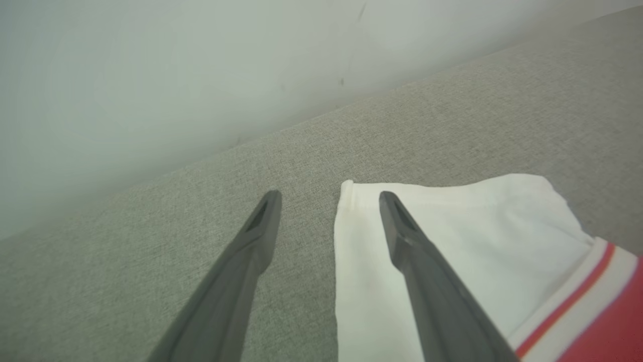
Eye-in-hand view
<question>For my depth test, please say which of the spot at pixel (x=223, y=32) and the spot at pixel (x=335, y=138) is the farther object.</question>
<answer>the spot at pixel (x=223, y=32)</answer>
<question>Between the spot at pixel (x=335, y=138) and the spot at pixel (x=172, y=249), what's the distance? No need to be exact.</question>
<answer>5 inches</answer>
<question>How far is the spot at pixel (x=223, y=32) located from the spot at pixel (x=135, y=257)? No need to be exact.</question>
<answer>9 inches</answer>
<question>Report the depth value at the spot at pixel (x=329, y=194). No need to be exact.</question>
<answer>6 inches</answer>
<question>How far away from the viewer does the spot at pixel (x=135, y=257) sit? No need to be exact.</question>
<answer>6 inches</answer>
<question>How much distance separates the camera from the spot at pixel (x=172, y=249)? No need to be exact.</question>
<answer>6 inches</answer>
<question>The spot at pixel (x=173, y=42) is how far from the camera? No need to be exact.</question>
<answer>9 inches</answer>
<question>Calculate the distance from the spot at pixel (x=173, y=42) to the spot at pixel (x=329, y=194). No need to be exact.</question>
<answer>9 inches</answer>
